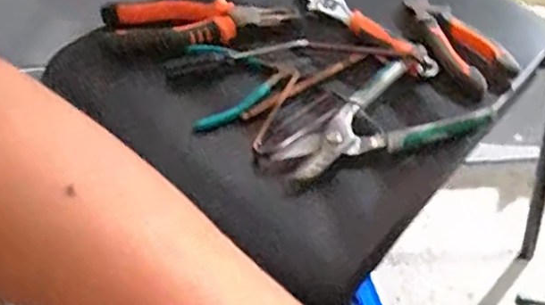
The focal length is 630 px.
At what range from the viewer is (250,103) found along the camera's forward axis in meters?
0.60

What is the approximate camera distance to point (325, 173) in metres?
0.53

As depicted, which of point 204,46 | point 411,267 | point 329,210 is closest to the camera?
point 329,210

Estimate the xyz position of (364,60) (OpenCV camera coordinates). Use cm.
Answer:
(9.2, -9.2, 64.1)

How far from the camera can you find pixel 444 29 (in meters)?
0.63

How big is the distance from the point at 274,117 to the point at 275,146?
1.94 inches

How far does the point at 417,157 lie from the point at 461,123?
5.7cm

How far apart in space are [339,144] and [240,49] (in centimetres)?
17.1

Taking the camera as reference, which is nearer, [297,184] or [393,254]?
[297,184]

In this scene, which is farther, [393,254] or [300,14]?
[393,254]

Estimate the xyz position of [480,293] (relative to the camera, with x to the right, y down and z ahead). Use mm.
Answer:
(314, 214, 938)

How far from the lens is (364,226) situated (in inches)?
19.64

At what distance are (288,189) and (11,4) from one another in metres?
0.53

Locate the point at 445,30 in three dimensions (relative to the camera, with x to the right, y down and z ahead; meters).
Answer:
(0.172, -0.121, 0.633)

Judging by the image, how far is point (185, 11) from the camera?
0.65m

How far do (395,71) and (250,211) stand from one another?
0.19 metres

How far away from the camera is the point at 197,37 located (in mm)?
651

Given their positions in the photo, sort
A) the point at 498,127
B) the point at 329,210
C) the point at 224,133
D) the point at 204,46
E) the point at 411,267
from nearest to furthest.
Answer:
the point at 329,210 → the point at 224,133 → the point at 204,46 → the point at 411,267 → the point at 498,127

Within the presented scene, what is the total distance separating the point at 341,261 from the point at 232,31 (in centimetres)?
28.3

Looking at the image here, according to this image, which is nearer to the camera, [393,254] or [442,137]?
[442,137]

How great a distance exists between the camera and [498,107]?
1.942 feet

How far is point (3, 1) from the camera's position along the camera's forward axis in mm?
850

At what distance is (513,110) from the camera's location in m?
1.10
